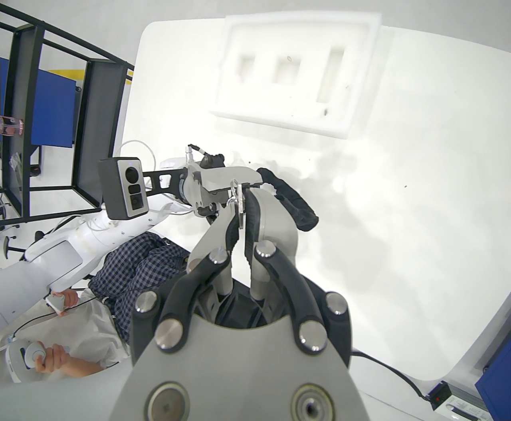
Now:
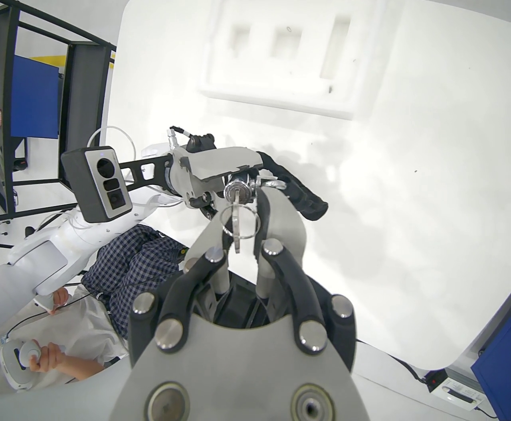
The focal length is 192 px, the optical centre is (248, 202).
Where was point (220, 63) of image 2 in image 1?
[229, 86]
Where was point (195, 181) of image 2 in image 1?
[204, 193]
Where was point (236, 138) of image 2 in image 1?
[244, 154]
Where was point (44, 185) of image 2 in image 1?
[57, 192]
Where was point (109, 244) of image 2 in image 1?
[117, 249]
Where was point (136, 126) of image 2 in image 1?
[150, 140]
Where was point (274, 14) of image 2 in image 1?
[277, 44]
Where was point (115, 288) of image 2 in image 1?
[121, 293]
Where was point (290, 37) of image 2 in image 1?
[291, 66]
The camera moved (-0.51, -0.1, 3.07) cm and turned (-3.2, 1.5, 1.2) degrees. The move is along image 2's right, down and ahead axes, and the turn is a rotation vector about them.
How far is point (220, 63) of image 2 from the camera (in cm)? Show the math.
Same point in image 1: (229, 86)
Lens distortion: small
Corrected for the turn = (229, 86) rotated by (3.2, -1.5, -1.2) degrees = (220, 71)
Shift in y = 71 − 63 = 8 px, too small to triangulate
Depth ≈ 37.0 cm
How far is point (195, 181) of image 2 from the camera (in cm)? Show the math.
Same point in image 1: (204, 193)
Lens distortion: small
Corrected for the turn = (204, 193) rotated by (3.2, -1.5, -1.2) degrees = (198, 183)
Shift in x = 198 − 195 = 3 px, too small to triangulate
Depth ≈ 20.3 cm
